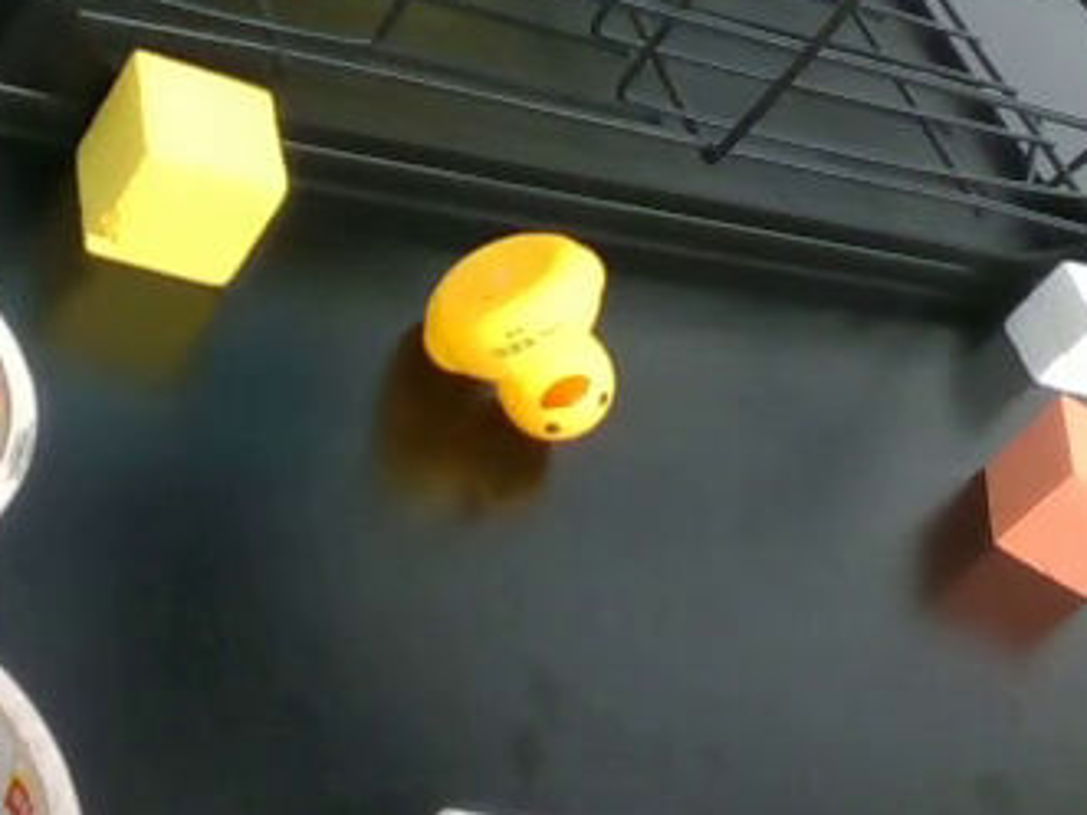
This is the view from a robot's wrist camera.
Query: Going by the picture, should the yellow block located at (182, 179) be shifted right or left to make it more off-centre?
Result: left
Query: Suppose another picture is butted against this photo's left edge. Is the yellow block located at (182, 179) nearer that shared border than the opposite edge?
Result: yes
